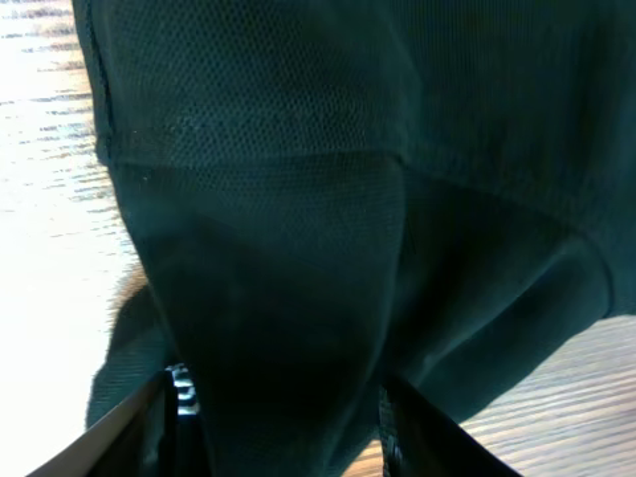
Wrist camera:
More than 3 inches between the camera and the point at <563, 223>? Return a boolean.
true
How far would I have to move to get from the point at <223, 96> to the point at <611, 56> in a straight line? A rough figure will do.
Going straight from the point at <223, 96> to the point at <611, 56> covers 4 inches.
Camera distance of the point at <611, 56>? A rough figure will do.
Measured from the camera, the point at <611, 56> is 4 inches away.
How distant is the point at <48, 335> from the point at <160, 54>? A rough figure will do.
Going straight from the point at <160, 54> to the point at <48, 335> covers 3 inches.
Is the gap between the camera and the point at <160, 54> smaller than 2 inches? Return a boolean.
false
